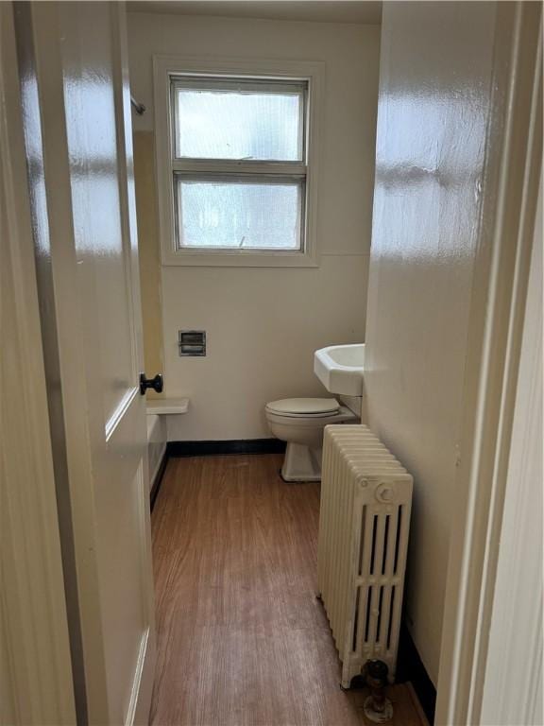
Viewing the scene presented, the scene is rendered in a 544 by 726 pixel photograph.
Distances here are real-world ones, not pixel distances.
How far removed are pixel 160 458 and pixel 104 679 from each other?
2119mm

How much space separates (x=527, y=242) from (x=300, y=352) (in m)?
2.50

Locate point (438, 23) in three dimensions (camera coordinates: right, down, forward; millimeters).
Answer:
(430, -875, 1216)

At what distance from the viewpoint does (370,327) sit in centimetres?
185

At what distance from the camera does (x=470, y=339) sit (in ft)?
2.45

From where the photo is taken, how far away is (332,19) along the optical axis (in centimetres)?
269

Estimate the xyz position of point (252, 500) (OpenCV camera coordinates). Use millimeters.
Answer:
(-106, 751, 2578)

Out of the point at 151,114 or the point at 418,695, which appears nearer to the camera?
the point at 418,695

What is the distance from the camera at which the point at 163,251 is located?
114 inches

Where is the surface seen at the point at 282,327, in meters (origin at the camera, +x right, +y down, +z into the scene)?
(0.07, -0.23, 3.09)

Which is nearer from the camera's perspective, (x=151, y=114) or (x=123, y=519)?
(x=123, y=519)

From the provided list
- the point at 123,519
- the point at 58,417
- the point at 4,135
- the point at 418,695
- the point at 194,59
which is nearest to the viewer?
the point at 4,135

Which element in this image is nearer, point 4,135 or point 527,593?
point 4,135

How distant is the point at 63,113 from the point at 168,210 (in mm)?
2351

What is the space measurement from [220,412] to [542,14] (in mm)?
2747

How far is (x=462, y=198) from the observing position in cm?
111

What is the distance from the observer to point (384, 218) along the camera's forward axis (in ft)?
5.57

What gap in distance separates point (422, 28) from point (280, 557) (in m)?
1.97

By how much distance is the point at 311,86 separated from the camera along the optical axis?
2799mm

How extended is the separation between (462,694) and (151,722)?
908mm

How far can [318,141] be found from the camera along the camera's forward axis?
2.86 m

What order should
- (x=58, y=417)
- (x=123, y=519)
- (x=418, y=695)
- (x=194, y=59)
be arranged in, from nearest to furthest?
(x=58, y=417) < (x=123, y=519) < (x=418, y=695) < (x=194, y=59)

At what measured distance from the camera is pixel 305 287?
10.0 ft
